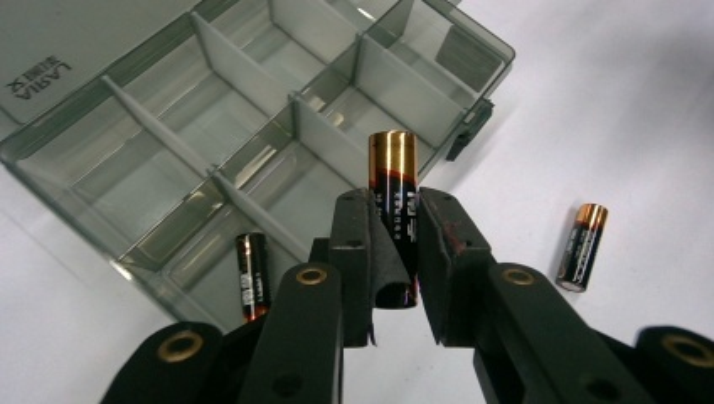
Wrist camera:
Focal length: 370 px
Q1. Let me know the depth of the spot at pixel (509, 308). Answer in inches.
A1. 2.5 in.

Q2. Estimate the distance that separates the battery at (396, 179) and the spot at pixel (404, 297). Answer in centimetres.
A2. 4.2 cm.

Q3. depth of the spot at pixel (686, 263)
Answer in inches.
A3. 14.3 in.

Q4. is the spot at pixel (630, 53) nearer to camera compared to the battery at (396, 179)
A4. No.

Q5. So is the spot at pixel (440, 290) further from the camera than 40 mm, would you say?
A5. Yes.

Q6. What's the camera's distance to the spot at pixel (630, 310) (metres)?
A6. 0.327 m.

